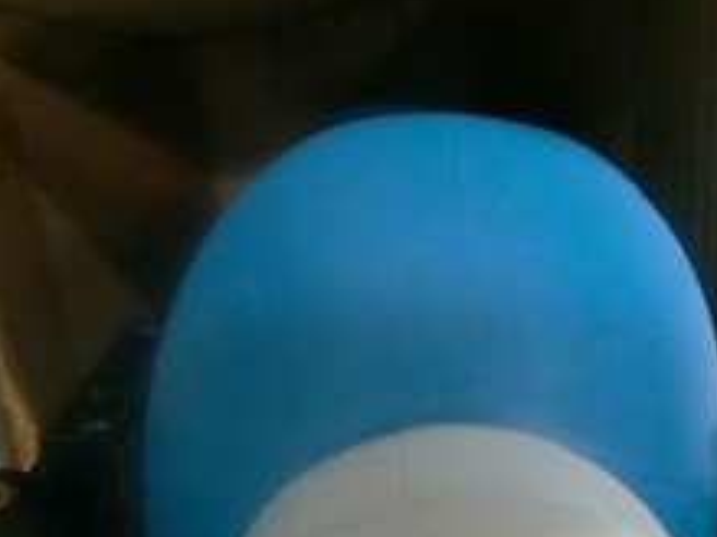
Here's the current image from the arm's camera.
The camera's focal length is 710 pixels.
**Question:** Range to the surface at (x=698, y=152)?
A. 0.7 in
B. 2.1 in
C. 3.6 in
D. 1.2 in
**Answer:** C. 3.6 in

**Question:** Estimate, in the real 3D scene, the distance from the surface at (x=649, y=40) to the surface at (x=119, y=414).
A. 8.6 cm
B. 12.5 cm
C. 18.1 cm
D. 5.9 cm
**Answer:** A. 8.6 cm

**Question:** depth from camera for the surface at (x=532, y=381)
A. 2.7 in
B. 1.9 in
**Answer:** A. 2.7 in

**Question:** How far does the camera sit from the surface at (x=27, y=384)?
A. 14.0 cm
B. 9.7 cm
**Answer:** B. 9.7 cm

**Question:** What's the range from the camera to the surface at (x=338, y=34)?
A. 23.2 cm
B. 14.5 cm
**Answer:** A. 23.2 cm

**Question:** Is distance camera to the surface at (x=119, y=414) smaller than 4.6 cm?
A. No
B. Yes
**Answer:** A. No

